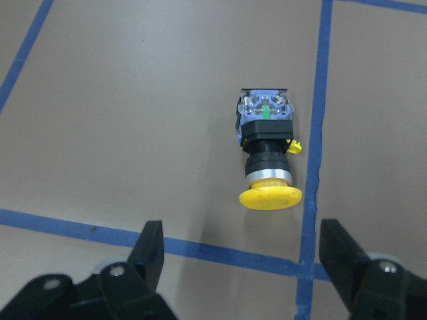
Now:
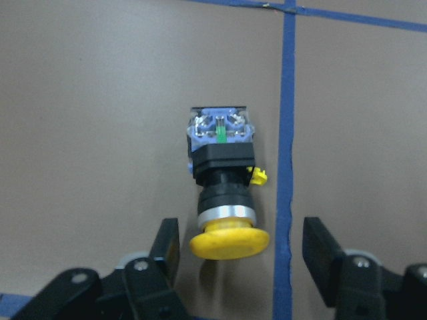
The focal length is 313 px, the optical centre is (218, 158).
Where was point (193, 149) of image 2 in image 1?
[242, 123]
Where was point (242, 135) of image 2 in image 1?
[283, 113]
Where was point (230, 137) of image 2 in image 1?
[273, 115]
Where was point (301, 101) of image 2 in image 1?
[332, 82]
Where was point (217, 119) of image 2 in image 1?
[262, 99]
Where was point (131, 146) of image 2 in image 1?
[188, 117]
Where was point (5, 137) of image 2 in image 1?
[87, 106]
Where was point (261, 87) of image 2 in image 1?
[298, 68]
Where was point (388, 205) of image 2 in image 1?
[401, 175]
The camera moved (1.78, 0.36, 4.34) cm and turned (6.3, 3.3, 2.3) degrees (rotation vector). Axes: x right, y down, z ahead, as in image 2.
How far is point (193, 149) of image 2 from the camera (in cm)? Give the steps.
In image 1: (242, 123)
Lens distortion: small
Corrected for the turn = (242, 123) rotated by (-6.3, -3.3, -2.3) degrees = (223, 157)
Shift in x = 223 − 193 = 30 px
Pixels from centre = 223 − 218 = 5 px
Depth = (focal length × move right − pixels from centre × move ahead) ÷ shift = (313 × 1.78 − 5 × 4.34) ÷ 30 = (557.14 − 21.7) ÷ 30 = 535.44 ÷ 30 = 17.8 cm
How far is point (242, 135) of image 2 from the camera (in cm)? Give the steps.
In image 1: (283, 113)
Lens distortion: small
Corrected for the turn = (283, 113) rotated by (-6.3, -3.3, -2.3) degrees = (263, 146)
Shift in x = 263 − 242 = 21 px
Pixels from centre = 263 − 218 = 45 px
Depth = (focal length × move right − pixels from centre × move ahead) ÷ shift = (313 × 1.78 − 45 × 4.34) ÷ 21 = (557.14 − 195.3) ÷ 21 = 361.84 ÷ 21 = 17.2 cm
